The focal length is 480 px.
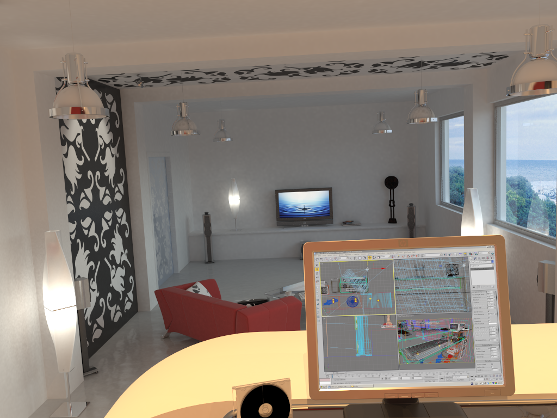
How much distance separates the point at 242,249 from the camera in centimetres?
1135

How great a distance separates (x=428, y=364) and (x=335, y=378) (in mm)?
210

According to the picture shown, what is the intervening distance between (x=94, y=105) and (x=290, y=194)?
8.50 meters

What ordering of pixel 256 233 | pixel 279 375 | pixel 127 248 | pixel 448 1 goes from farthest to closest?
pixel 256 233
pixel 127 248
pixel 448 1
pixel 279 375

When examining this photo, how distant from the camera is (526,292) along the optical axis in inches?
241

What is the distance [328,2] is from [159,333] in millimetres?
4955

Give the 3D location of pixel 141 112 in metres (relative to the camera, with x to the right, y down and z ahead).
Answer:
(-2.19, -1.54, 7.74)

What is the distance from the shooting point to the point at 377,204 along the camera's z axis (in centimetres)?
1168

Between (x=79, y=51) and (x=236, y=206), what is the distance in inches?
280

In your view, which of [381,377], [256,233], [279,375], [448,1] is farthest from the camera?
[256,233]

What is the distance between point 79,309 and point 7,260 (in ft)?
4.00

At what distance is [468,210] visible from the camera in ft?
22.7

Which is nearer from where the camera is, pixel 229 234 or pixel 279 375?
pixel 279 375

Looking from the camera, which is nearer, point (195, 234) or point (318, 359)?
point (318, 359)

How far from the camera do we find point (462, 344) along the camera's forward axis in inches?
42.8

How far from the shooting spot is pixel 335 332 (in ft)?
3.62

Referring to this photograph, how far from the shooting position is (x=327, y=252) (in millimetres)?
1115

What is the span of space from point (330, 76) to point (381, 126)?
2.17 m

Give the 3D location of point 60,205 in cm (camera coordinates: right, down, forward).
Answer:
(-227, -4, 502)

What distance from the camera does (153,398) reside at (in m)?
1.45

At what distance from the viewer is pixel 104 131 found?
674 centimetres

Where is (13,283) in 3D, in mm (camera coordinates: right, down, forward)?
(-2467, 697, 4497)
